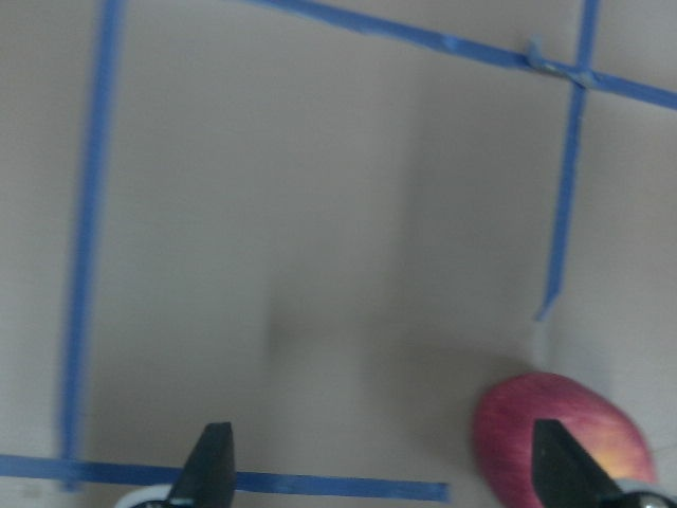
Question: L/R offset to the red apple from the tips? Report lengths in centimetres. No need to be exact.
Answer: 8 cm right

Question: Looking down the gripper's axis, how far ahead of the tips is the red apple? Report lengths in centimetres. No need to be exact.
Answer: around 9 cm

